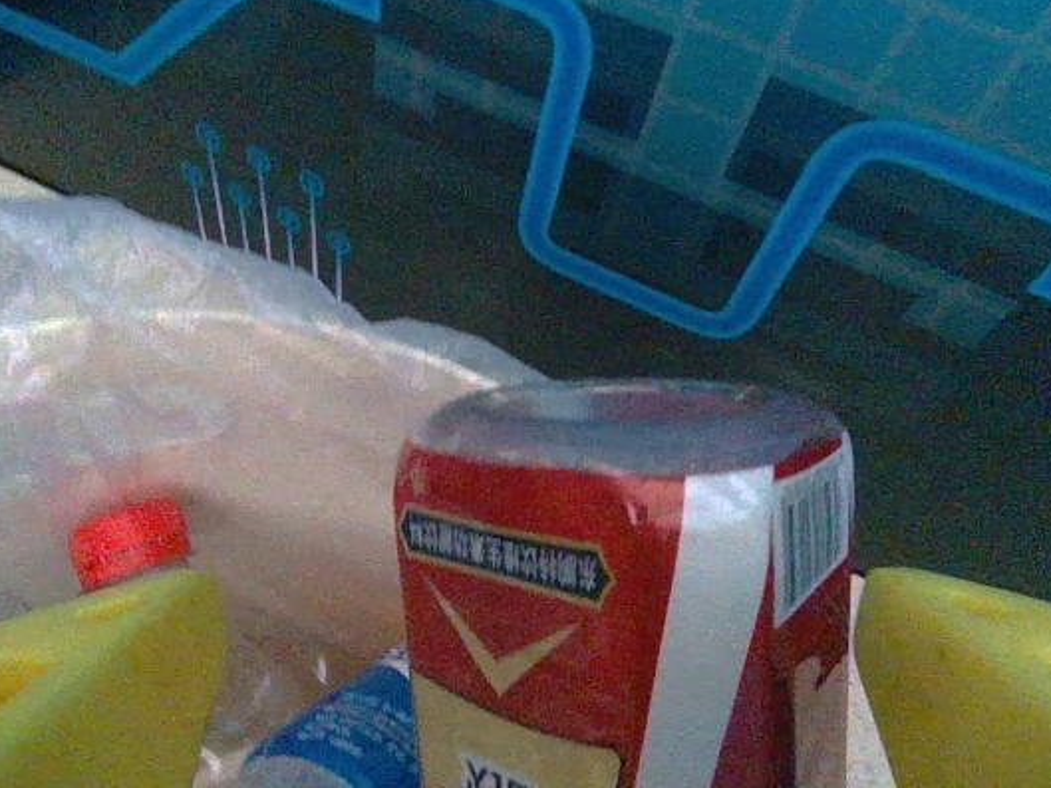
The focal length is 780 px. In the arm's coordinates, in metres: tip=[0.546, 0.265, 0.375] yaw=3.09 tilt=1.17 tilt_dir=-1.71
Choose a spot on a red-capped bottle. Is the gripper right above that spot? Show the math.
Red-capped bottle: at (132, 542)
Where the gripper would land: (538, 608)
Error right in the picture ≈ -0.090 m
Error up in the picture ≈ 0.057 m
Picture right, in the arm's axes = (cos(yaw), sin(yaw)) = (cos(3.09), sin(3.09)) = (-0.999, 0.052)
Picture up, in the arm's axes = (-sin(yaw), cos(yaw)) = (-0.052, -0.999)
Move = error right × picture right + error up × picture up = -0.090 × (-0.999, 0.052) + 0.057 × (-0.052, -0.999) = (0.087, -0.062) m
New position = tip + move = (0.546, 0.265) + (0.087, -0.062) = (0.633, 0.203) m
Distance to move = √(0.087² + (-0.062)²) = 0.107 m
Lined up (within 0.02 m)? 0.107 ≥ 0.02, so no
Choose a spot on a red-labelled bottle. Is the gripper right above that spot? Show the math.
Red-labelled bottle: at (620, 600)
Where the gripper would land: (538, 608)
Error right in the picture ≈ 0.004 m
Error up in the picture ≈ -0.007 m
Picture right, in the arm's axes = (cos(yaw), sin(yaw)) = (cos(3.09), sin(3.09)) = (-0.999, 0.052)
Picture up, in the arm's axes = (-sin(yaw), cos(yaw)) = (-0.052, -0.999)
Move = error right × picture right + error up × picture up = 0.004 × (-0.999, 0.052) + (-0.007) × (-0.052, -0.999) = (-0.004, 0.007) m
New position = tip + move = (0.546, 0.265) + (-0.004, 0.007) = (0.542, 0.272) m
Distance to move = √((-0.004)² + 0.007²) = 0.008 m
Lined up (within 0.02 m)? 0.008 < 0.02, so yes
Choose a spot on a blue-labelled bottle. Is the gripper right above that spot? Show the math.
Blue-labelled bottle: at (336, 739)
Where the gripper would land: (538, 608)
Error right in the picture ≈ -0.025 m
Error up in the picture ≈ 0.005 m, after correcting for the viewing angle (in raw pixels, the point is below the landing spot)
Picture right, in the arm's axes = (cos(yaw), sin(yaw)) = (cos(3.09), sin(3.09)) = (-0.999, 0.052)
Picture up, in the arm's axes = (-sin(yaw), cos(yaw)) = (-0.052, -0.999)
Move = error right × picture right + error up × picture up = -0.025 × (-0.999, 0.052) + 0.005 × (-0.052, -0.999) = (0.025, -0.006) m
New position = tip + move = (0.546, 0.265) + (0.025, -0.006) = (0.571, 0.259) m
Distance to move = √(0.025² + (-0.006)²) = 0.026 m
Lined up (within 0.02 m)? 0.026 ≥ 0.02, so no
